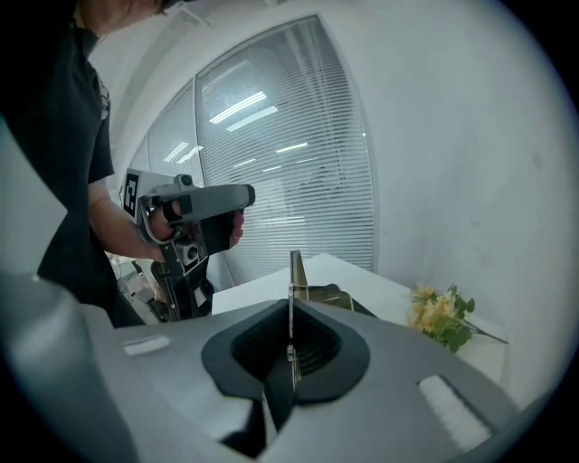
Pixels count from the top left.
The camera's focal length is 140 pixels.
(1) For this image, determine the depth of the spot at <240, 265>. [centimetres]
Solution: roughly 109.2 cm
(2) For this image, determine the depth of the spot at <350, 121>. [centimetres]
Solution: roughly 53.4 cm
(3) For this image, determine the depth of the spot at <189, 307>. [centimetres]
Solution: roughly 105.4 cm
